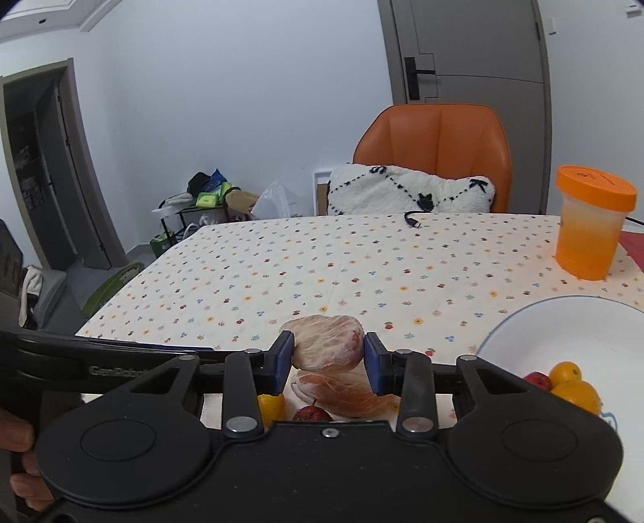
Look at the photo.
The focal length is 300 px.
Need depth of the surface at (282, 106) from the camera.
153.1 centimetres
Does the small yellow fruit located at (271, 406) lie farther from the camera than the tablecloth located at (362, 258)? Answer yes or no.
No
What distance separates the red fruit located at (312, 413) from the camera?
16.5 centimetres
Estimate how far from the lens the smaller orange fruit located at (564, 372) is.
13.6 centimetres
The white bowl located at (572, 326) is how far from the camera?
16.8 centimetres
How far apart, point to point, are the red fruit located at (312, 413) and the tablecloth located at (362, 258)?
21.7 centimetres
What's the range from the camera to the peeled pomelo segment located at (327, 342)?
12.7 centimetres
Roughly how far is the surface at (262, 153) from the white bowl located at (572, 326) in the actual scene?
180.9 centimetres
